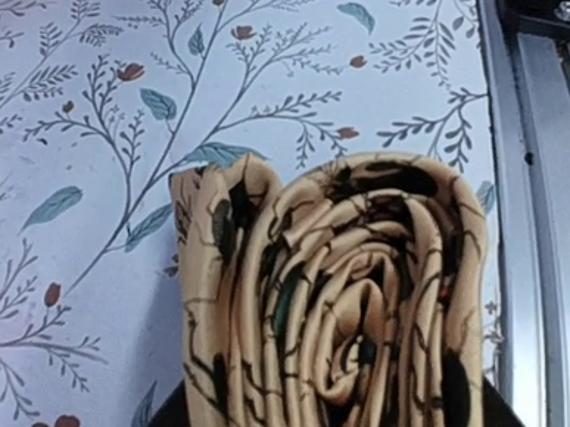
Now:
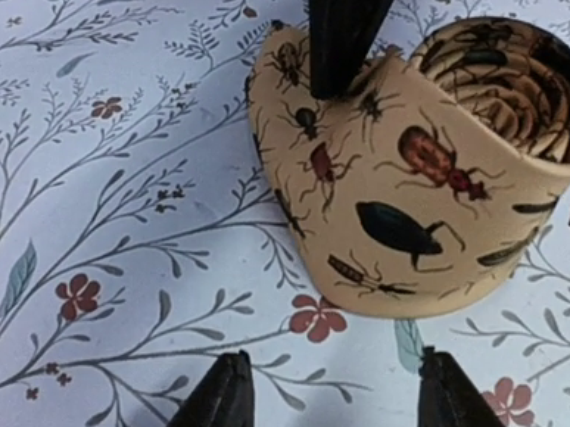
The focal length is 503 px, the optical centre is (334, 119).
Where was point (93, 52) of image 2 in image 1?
out of view
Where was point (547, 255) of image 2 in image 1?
hidden
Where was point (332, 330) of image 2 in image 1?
out of view
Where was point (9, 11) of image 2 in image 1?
out of view
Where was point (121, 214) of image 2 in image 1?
out of view
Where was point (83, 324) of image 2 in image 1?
out of view
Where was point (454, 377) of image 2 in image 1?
on the gripper
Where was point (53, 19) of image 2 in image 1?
out of view
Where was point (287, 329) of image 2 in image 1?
out of view
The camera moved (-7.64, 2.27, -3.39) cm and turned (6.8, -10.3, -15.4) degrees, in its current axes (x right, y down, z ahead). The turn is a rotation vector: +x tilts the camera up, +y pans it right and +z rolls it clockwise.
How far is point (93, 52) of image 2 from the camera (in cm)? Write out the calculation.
In image 1: out of view, so can't triangulate
Depth ≈ 22.4 cm
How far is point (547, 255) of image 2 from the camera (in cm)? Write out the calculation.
In image 1: hidden, so can't triangulate
Depth ≈ 16.9 cm
